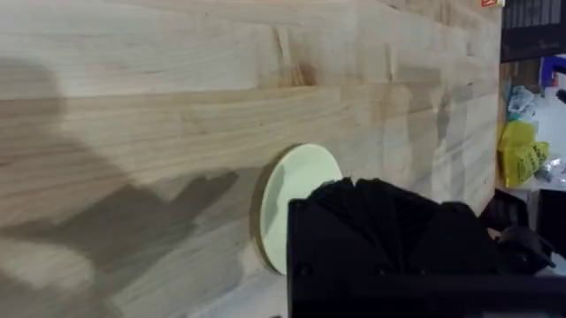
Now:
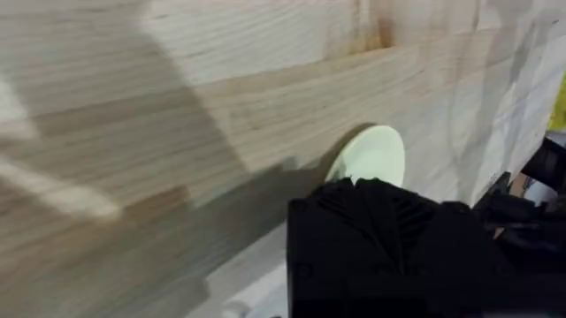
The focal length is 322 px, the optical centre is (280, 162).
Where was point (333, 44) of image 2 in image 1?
[263, 78]
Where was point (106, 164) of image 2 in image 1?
[83, 141]
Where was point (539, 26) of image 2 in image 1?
[454, 86]
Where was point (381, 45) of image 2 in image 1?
[305, 83]
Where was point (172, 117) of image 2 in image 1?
[134, 113]
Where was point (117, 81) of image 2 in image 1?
[95, 83]
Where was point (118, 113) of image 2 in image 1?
[95, 105]
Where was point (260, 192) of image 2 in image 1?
[209, 187]
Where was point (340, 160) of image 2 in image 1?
[280, 170]
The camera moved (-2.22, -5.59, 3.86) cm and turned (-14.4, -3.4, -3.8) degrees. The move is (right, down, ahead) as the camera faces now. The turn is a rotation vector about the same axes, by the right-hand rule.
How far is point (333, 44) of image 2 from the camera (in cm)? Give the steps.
Match in image 1: (263, 78)
Lens distortion: small
With the camera's turn undone = (263, 78) rotated by (14.4, 3.4, 3.8) degrees = (291, -17)
Parallax in y = -17 - 44 = -61 px
Pixels from centre = -17 - 162 = -179 px
Depth = (focal length · move down - pixels from centre · move ahead) / parallax = (322 · (-5.59) - (-179) · 3.86) / (-61) = (-1799.98 - (-690.94)) / (-61) = -1109.04 / (-61) = 18.2 cm
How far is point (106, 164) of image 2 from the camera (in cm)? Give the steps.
Match in image 1: (83, 141)
Lens distortion: small
With the camera's turn undone = (83, 141) rotated by (14.4, 3.4, 3.8) degrees = (103, 46)
Parallax in y = 46 - 164 = -118 px
Pixels from centre = 46 - 162 = -116 px
Depth = (focal length · move down - pixels from centre · move ahead) / parallax = (322 · (-5.59) - (-116) · 3.86) / (-118) = (-1799.98 - (-447.76)) / (-118) = -1352.22 / (-118) = 11.5 cm
